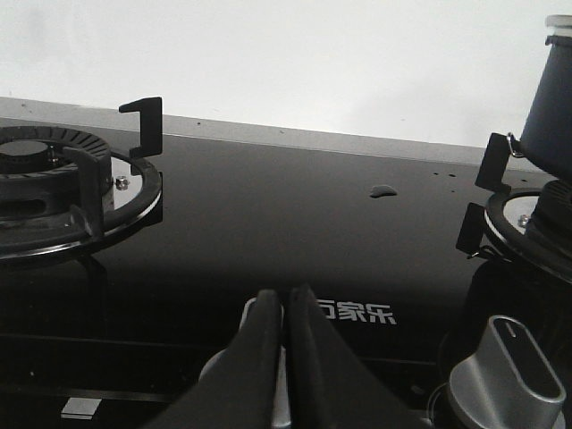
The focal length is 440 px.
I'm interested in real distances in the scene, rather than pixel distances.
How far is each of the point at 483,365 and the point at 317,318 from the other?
0.12m

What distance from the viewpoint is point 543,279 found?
29.1 cm

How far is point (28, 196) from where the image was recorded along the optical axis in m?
0.27

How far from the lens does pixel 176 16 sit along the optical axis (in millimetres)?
512

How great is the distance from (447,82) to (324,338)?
0.53 metres

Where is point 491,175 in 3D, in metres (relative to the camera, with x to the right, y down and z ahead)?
(0.179, -0.019, 0.389)

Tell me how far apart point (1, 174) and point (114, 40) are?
306 millimetres

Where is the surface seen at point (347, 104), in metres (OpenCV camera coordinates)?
(0.077, -0.118, 0.561)

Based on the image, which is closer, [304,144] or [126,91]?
[304,144]

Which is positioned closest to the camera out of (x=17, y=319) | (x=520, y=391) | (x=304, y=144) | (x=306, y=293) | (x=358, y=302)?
(x=306, y=293)

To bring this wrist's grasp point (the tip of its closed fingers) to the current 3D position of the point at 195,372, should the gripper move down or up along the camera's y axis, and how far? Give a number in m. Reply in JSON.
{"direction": "down", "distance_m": 0.043}

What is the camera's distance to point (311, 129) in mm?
574

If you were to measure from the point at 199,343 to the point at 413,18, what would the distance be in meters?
0.46

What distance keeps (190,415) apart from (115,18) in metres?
0.54

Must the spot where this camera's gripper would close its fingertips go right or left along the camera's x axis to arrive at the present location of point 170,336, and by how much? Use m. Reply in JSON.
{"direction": "left", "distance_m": 0.055}

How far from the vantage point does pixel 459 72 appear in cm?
54.6

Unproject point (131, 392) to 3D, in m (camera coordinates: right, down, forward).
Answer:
(-0.063, 0.079, 0.180)

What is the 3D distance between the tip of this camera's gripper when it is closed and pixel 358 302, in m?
0.14

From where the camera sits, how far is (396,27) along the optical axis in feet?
1.71

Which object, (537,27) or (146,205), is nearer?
(146,205)

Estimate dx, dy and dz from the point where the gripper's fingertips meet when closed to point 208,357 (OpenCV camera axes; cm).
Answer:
(-3.5, 4.0, 8.5)

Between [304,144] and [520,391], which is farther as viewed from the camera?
[304,144]

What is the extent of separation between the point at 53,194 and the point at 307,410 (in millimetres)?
257

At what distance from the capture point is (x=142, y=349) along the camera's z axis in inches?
7.92

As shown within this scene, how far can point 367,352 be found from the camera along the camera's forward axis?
214mm

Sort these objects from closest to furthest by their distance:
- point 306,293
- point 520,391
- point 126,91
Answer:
1. point 306,293
2. point 520,391
3. point 126,91

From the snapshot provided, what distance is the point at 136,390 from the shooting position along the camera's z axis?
0.18 m
